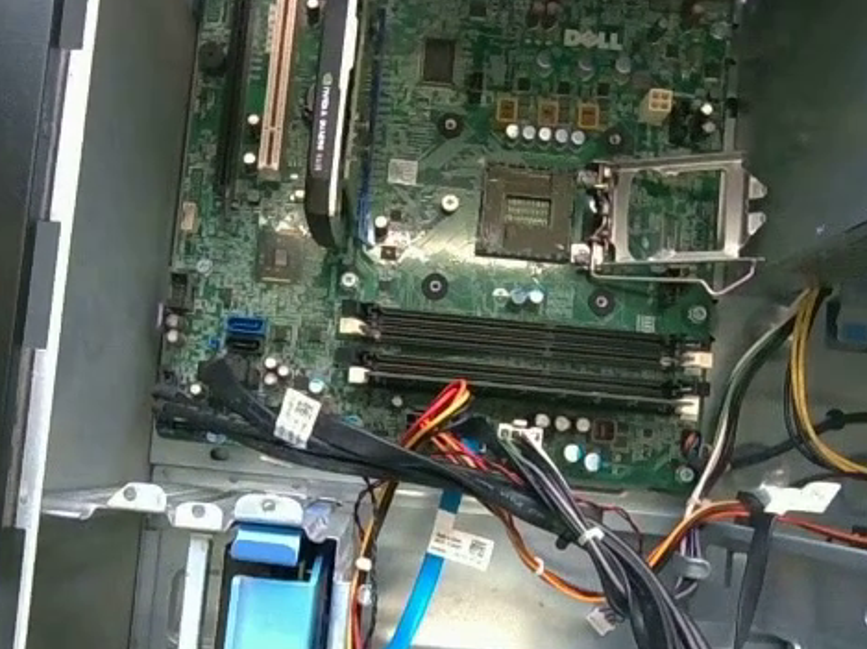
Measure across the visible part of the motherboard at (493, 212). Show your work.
Actual size: about 24.1 cm
Edge pixels: (183, 174), (718, 241)
Size in the image = sqrt((718 - 183)^2 + (241 - 174)^2) = 539 px
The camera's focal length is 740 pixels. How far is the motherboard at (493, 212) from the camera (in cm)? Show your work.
Depth = focal length * actual size / size in the image = 740 * 24.1 / 539 = 33.1 cm
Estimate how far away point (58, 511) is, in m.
0.189
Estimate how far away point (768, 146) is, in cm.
30.3
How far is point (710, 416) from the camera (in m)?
0.329
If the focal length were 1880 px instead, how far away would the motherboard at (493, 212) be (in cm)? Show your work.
Depth = focal length * actual size / size in the image = 1880 * 24.1 / 539 = 84.1 cm
